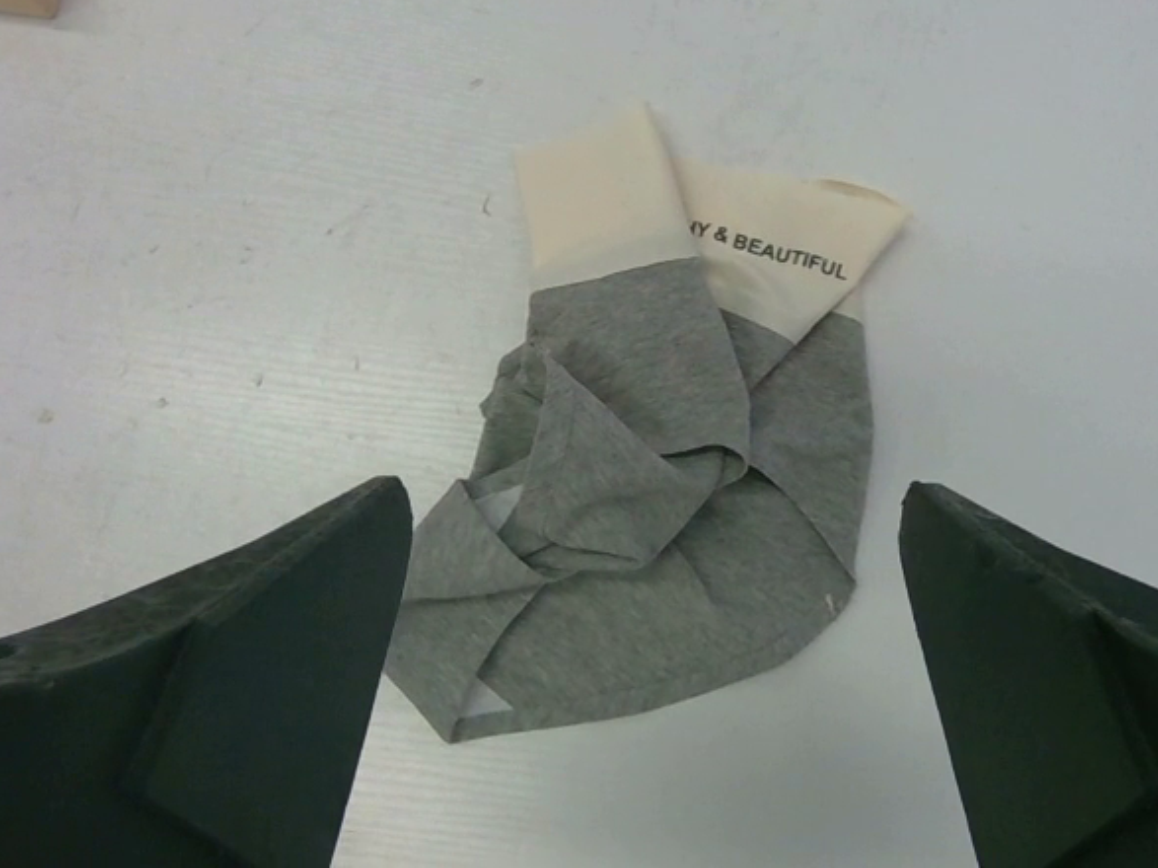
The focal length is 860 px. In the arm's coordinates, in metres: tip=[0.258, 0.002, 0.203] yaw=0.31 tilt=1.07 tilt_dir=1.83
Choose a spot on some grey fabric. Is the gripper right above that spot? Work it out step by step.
Grey fabric: at (632, 567)
Where the gripper would land: (620, 533)
Gap right in the picture ≈ 0.005 m
Gap up in the picture ≈ -0.012 m
Picture right, in the arm's axes = (cos(yaw), sin(yaw)) = (cos(0.31), sin(0.31)) = (0.952, 0.305)
Picture up, in the arm's axes = (-sin(yaw), cos(yaw)) = (-0.305, 0.952)
Move = gap right × picture right + gap up × picture up = 0.005 × (0.952, 0.305) + (-0.012) × (-0.305, 0.952) = (0.008, -0.010) m
New position = tip + move = (0.258, 0.002) + (0.008, -0.010) = (0.266, -0.008) m
Distance to move = √(0.008² + (-0.010)²) = 0.013 m
Lined up (within 0.02 m)? 0.013 < 0.02, so yes
